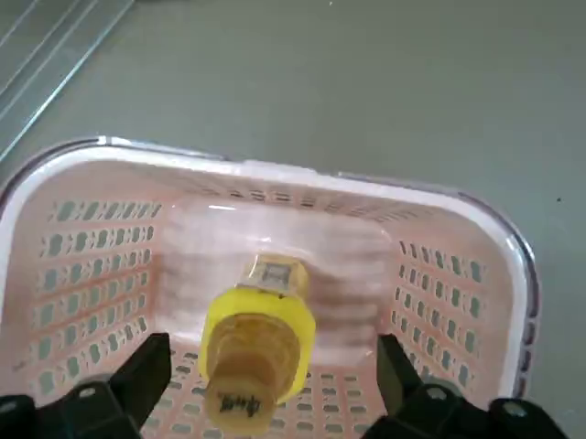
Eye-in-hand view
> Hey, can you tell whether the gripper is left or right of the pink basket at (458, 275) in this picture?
left
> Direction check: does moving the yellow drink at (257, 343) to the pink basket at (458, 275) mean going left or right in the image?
right
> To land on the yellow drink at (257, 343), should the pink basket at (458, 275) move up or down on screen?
down
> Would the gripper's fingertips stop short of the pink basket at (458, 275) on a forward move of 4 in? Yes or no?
no
